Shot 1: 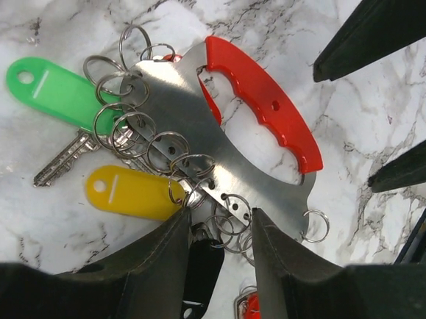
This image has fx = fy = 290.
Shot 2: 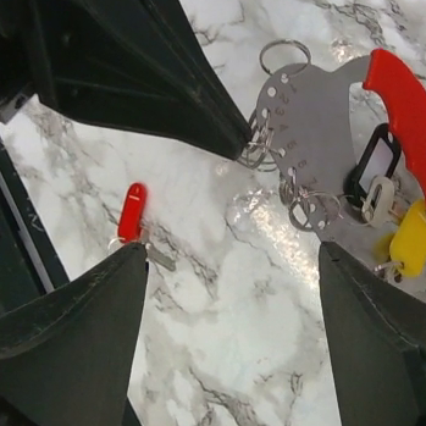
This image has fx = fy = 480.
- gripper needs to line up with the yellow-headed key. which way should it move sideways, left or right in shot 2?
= right
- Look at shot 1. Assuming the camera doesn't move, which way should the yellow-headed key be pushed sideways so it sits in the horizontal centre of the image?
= right
